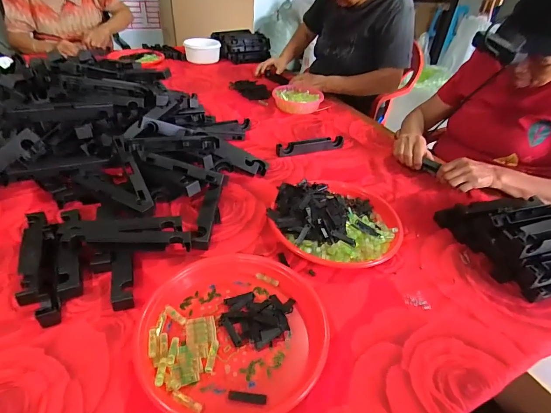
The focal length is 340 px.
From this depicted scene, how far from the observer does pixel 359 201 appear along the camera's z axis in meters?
0.74

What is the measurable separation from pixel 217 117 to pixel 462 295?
0.84m

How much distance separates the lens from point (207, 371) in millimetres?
431

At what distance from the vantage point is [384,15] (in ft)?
3.77

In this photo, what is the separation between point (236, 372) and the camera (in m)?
0.43

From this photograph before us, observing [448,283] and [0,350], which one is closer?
[0,350]

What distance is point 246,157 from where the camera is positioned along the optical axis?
31.48 inches

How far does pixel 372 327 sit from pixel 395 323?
0.04 metres

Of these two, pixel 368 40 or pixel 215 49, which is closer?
pixel 368 40

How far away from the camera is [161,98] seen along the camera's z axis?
2.759 ft

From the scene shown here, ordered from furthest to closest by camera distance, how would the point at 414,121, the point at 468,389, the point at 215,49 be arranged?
the point at 215,49
the point at 414,121
the point at 468,389

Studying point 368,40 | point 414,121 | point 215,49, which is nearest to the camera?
point 414,121

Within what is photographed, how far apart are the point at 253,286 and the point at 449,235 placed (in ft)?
1.37

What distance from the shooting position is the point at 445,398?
0.43 metres

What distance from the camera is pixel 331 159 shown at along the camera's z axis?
88.9 cm

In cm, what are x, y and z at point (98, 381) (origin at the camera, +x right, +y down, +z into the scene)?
(-22.2, 21.9, 42.1)

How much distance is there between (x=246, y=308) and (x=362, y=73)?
99.4cm

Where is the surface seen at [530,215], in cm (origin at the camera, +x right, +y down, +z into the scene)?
(48.6, 1.7, 64.3)

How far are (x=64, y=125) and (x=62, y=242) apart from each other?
1.089ft

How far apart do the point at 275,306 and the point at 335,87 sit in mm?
983

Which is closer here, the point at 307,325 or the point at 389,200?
the point at 307,325

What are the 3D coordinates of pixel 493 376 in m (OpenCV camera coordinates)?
(0.293, 0.229, 0.454)

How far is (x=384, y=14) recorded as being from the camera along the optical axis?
114.6cm
